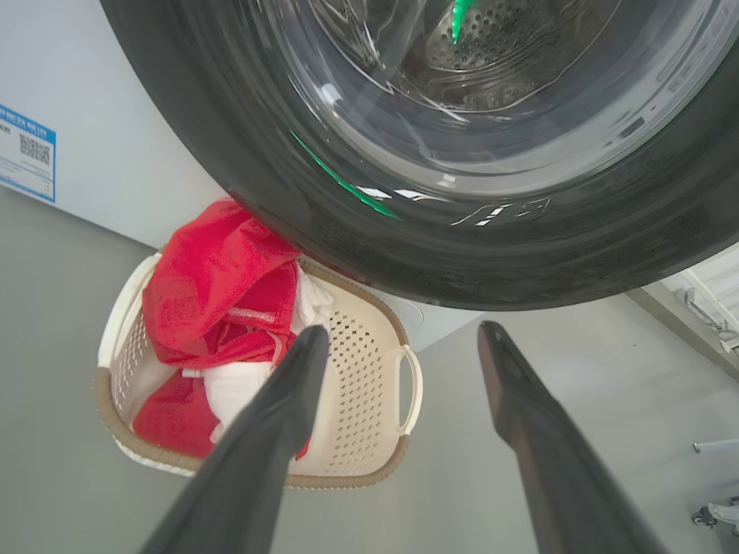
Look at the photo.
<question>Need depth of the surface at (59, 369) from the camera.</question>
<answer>39 centimetres</answer>
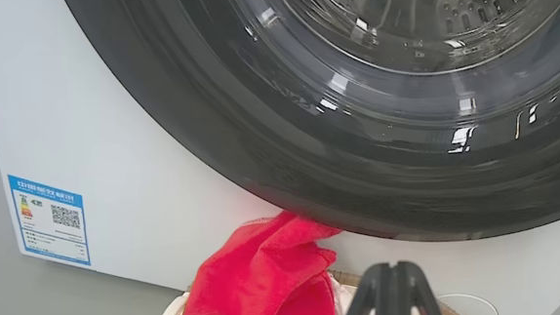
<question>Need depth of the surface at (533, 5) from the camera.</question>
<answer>36 centimetres</answer>
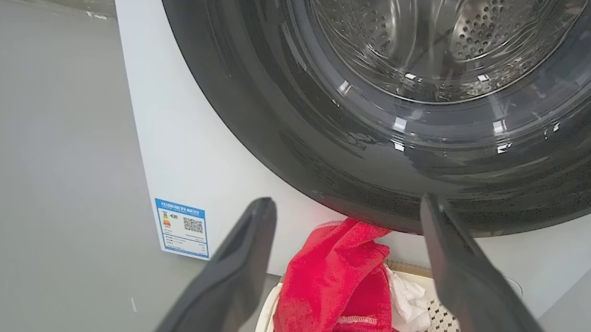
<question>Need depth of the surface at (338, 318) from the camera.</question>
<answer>42 centimetres</answer>
